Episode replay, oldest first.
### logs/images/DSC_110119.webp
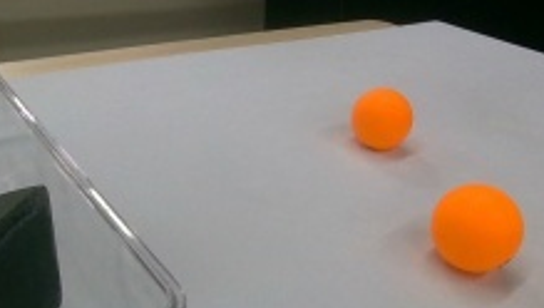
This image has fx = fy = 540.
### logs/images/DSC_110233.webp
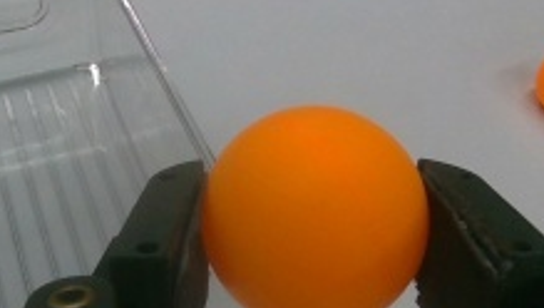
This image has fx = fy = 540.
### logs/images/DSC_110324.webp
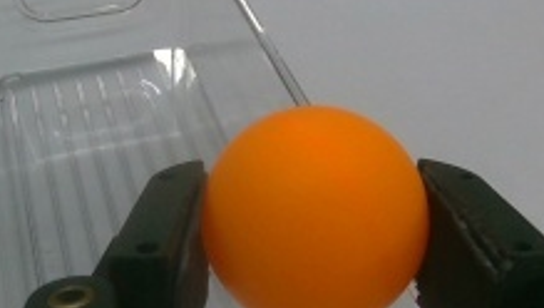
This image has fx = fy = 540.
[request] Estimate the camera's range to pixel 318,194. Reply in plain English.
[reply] Pixel 318,194 appears at a camera distance of 2.8 in.
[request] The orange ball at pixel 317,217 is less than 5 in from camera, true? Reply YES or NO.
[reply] YES
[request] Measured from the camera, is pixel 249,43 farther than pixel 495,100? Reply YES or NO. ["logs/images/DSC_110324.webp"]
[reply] NO
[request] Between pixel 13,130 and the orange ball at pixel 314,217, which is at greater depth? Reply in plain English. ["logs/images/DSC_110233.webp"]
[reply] Measured from the camera, the farther of pixel 13,130 and the orange ball at pixel 314,217 is pixel 13,130.
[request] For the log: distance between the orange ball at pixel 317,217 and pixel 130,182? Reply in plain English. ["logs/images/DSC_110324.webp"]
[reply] The orange ball at pixel 317,217 and pixel 130,182 are 6.6 in apart.
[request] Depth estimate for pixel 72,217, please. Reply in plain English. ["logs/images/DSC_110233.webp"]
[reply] Pixel 72,217 is at a depth of 8.5 in.
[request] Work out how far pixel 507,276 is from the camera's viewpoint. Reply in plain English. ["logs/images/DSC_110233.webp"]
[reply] Judging by eye, pixel 507,276 is 2.7 in from the camera.
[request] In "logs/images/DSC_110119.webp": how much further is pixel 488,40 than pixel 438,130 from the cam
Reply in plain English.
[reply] With pixel 438,130 set to zero depth, pixel 488,40 sits at 9.7 in.
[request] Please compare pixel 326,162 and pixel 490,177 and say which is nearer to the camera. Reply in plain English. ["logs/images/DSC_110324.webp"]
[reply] Checking pixel 326,162 against pixel 490,177, the one with less depth is pixel 326,162.
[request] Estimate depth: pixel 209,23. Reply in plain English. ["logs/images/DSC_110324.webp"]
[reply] The camera sees pixel 209,23 at a depth of 9.5 in.
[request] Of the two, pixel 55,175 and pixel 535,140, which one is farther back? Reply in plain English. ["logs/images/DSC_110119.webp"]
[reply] Of pixel 55,175 and pixel 535,140, the one sitting further away is pixel 535,140.
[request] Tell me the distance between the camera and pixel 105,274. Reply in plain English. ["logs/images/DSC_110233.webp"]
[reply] Pixel 105,274 sits 2.9 in from the camera.
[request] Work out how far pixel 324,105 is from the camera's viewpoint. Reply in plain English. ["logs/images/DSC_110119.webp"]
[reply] The camera is separated from pixel 324,105 by 16.6 in.
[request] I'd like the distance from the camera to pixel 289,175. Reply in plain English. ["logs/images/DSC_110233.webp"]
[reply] Seen from the camera, pixel 289,175 lies at a depth of 2.8 in.
